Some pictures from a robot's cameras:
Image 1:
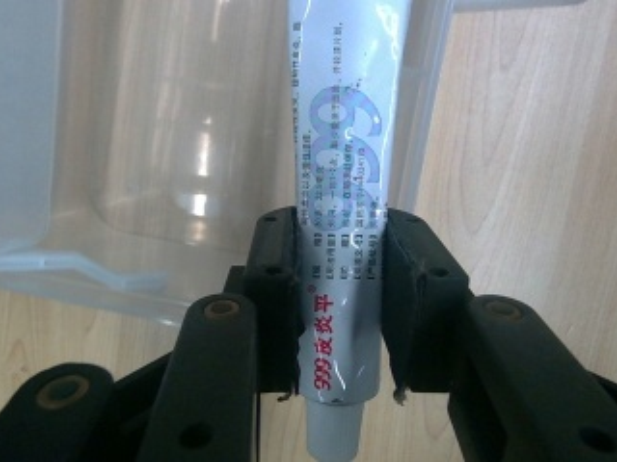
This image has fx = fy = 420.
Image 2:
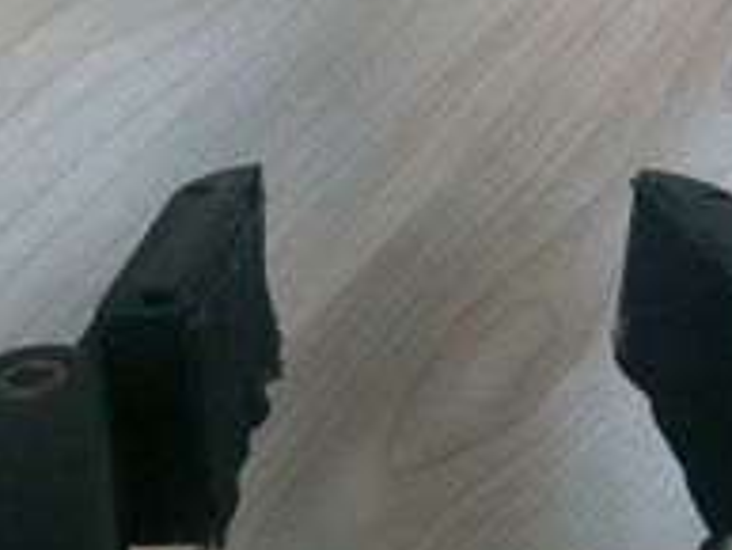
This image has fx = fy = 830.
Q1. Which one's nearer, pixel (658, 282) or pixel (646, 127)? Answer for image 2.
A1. pixel (658, 282)

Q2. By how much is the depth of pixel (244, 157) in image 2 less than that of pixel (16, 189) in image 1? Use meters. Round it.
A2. 0.09

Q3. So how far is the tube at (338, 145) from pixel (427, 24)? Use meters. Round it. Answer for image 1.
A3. 0.18

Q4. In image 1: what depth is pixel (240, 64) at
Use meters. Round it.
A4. 0.24

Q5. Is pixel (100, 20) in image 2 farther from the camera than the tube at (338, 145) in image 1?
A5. Yes

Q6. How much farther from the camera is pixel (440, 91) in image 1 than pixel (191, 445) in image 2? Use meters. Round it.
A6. 0.15

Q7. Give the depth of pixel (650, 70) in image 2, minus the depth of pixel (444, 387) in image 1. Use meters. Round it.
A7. 0.08

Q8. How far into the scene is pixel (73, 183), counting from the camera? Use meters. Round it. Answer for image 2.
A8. 0.17

